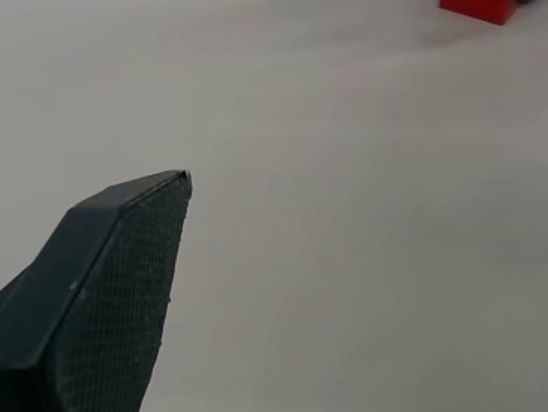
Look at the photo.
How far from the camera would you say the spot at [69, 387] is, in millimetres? 65 millimetres.
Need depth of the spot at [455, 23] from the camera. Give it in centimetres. The depth is 24.4 centimetres.
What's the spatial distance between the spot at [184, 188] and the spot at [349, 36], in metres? Roughly 0.168 metres.
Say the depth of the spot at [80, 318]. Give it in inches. The camera is 2.6 inches from the spot at [80, 318].
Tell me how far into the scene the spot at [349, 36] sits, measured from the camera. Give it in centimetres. Close to 24.8 centimetres.
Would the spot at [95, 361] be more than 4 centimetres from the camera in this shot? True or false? true
